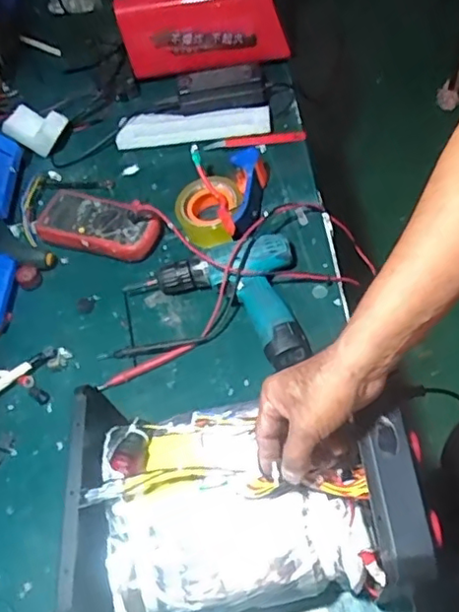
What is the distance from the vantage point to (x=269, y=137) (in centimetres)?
100.7

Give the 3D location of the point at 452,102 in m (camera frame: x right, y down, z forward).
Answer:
(0.826, -0.752, 2.129)

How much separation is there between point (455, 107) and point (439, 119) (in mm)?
182

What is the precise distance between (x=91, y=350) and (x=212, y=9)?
2.069 feet

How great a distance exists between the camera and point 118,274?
88.0 centimetres

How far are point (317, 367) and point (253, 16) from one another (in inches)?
31.18

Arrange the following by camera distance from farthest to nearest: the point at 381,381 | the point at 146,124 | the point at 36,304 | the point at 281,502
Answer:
1. the point at 146,124
2. the point at 36,304
3. the point at 281,502
4. the point at 381,381

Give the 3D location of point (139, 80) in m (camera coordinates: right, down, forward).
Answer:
(-0.165, -0.418, 1.123)

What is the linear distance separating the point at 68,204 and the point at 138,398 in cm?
32.8

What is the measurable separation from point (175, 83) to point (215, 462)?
732mm

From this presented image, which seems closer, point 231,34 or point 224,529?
point 224,529

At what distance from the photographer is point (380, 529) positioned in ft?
1.615

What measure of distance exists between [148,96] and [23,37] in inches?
13.74

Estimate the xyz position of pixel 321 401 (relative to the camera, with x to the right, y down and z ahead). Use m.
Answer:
(0.075, 0.077, 0.479)

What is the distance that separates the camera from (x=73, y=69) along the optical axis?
3.838 ft

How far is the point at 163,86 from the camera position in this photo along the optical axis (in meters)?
1.088

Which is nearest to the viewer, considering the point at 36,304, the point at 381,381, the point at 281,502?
the point at 381,381

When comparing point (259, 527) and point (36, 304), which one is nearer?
point (259, 527)

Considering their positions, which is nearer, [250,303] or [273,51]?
[250,303]

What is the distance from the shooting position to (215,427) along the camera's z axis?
607mm

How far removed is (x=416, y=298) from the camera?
0.452 metres

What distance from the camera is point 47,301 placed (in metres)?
0.861

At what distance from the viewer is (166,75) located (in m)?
1.115
